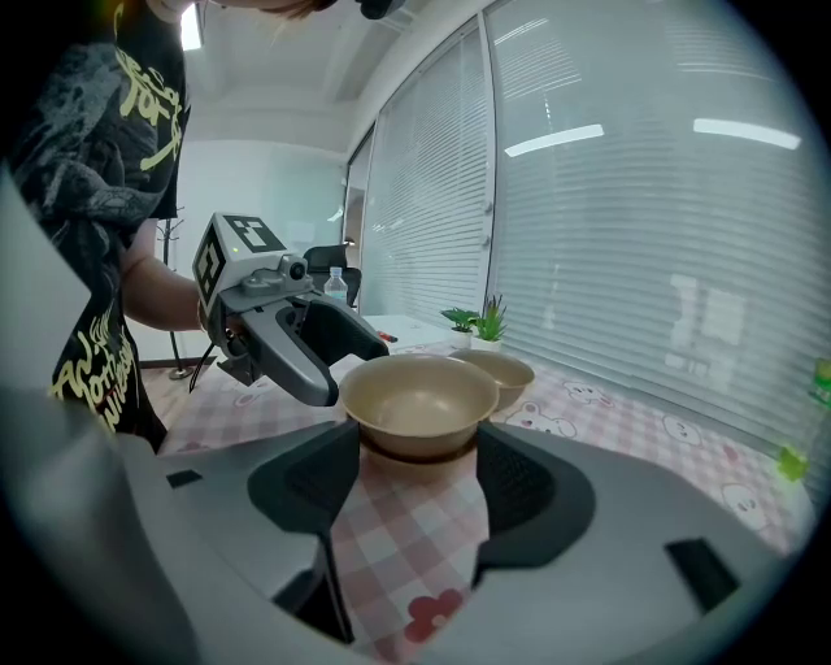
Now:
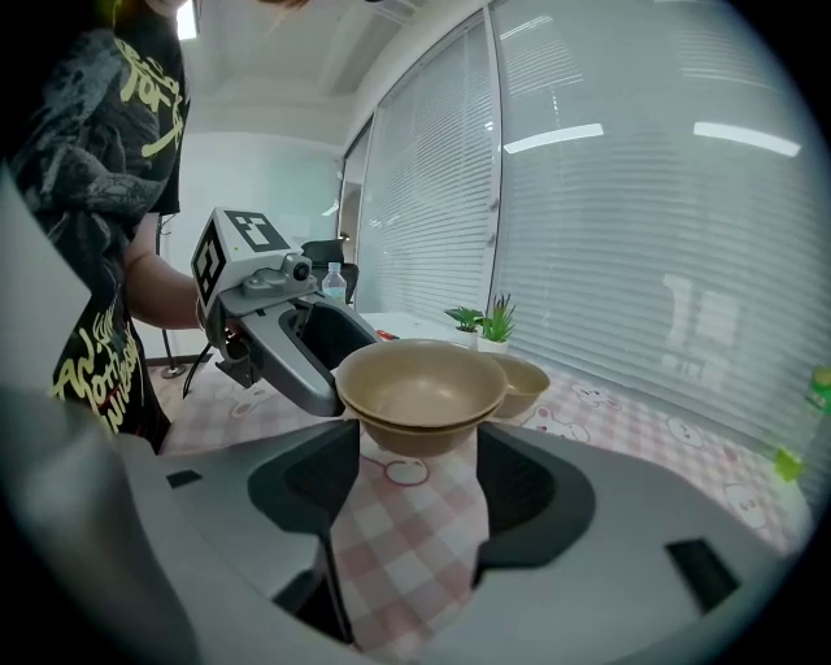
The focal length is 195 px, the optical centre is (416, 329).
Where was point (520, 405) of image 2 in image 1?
[506, 400]
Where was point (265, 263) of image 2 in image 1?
[263, 263]
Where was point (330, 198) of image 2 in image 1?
[335, 204]
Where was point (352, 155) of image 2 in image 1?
[355, 161]
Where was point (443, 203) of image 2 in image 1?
[442, 207]
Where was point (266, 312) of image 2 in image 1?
[264, 309]
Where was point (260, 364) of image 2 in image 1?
[258, 357]
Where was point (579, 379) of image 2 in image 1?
[573, 378]
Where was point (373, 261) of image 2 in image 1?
[376, 265]
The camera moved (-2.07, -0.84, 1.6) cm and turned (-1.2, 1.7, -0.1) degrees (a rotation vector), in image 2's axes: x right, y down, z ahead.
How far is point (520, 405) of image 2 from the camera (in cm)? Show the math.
Same point in image 1: (506, 400)
Lens distortion: too large to triangulate
Depth by eye: about 19.9 cm
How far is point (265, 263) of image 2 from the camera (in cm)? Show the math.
Same point in image 1: (263, 263)
Lens distortion: too large to triangulate
Depth by eye: about 13.3 cm
